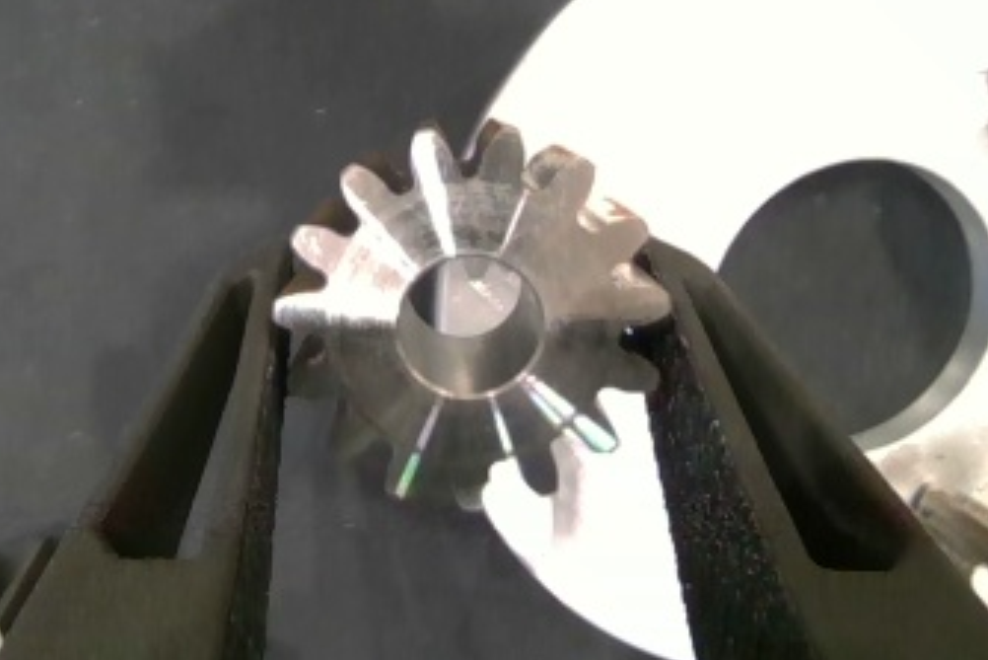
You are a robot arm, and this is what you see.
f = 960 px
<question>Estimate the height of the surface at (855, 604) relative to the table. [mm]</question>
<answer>It's 95 millimeters up.</answer>
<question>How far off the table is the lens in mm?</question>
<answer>It's 158 millimeters up.</answer>
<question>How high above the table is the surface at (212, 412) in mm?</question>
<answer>It's 67 millimeters up.</answer>
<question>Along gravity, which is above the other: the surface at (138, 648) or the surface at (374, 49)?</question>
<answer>The surface at (138, 648) is higher.</answer>
